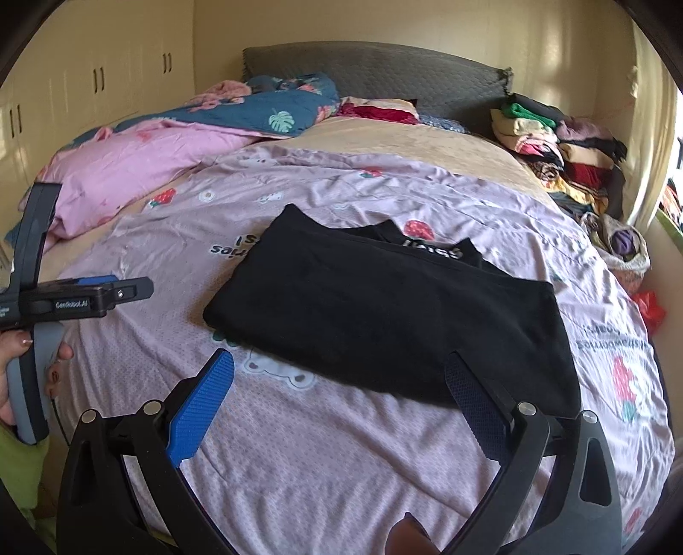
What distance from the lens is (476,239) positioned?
42.1 centimetres

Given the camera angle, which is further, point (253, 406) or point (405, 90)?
point (405, 90)

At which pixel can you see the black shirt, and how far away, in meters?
(384, 316), 0.265 meters

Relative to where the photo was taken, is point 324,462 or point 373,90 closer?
point 324,462

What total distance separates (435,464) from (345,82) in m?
2.135

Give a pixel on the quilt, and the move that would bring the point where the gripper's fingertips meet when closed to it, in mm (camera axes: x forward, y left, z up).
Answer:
(299, 448), offset (51, 34, -101)

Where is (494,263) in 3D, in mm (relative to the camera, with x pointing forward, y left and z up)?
(379, -257, 27)

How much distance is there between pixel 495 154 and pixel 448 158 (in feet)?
1.511

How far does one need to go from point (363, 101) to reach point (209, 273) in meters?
1.665

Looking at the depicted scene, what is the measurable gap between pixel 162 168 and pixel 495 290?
0.846 metres

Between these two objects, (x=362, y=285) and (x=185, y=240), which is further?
(x=185, y=240)

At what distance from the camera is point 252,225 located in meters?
0.411

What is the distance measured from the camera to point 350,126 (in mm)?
1169

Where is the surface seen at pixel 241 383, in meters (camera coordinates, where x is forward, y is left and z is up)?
(0.218, 0.090, -0.096)

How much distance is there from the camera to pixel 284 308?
26.1 cm

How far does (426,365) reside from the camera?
9.04 inches

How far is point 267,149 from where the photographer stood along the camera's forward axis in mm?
686

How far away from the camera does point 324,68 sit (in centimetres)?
151.4

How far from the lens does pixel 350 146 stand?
0.855m
